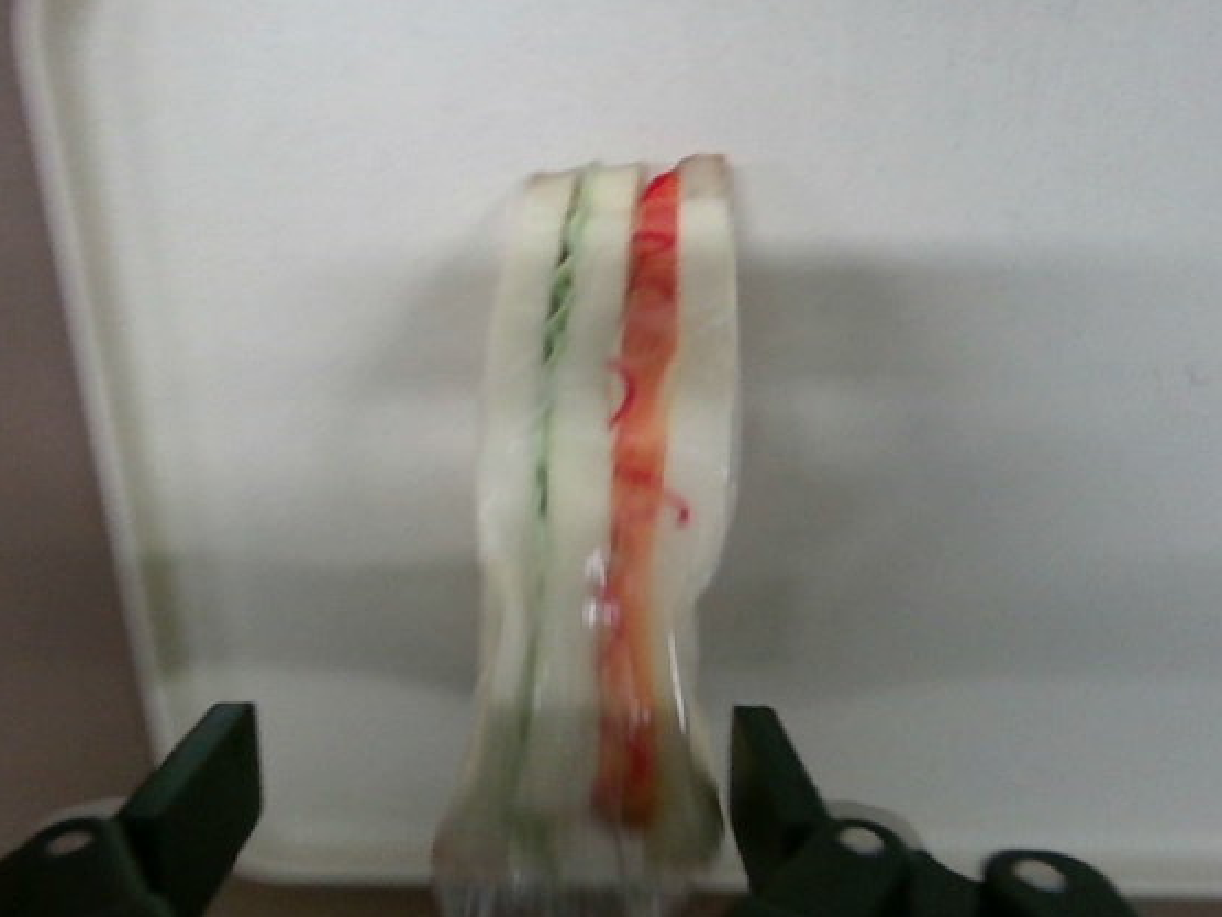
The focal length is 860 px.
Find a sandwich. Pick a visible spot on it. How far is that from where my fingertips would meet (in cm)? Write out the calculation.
Where the fingertips would meet: pixel (500, 720), depth ~ 16.3 cm
Sandwich: pixel (603, 526), depth ~ 14.7 cm
Ahead = object depth - fingertip depth = 14.7 - 16.3 = -1.6 cm
Right of the fingertips ~ 1.9 cm
Down from the fingertips ~ -3.9 cm
Distance = sqrt(ahead**2 + right**2 + down**2) = sqrt((-1.6)**2 + 1.9**2 + (-3.9)**2) = 4.6 cm
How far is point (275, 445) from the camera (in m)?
0.22
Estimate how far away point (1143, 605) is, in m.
0.23
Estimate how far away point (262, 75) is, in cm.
19.4
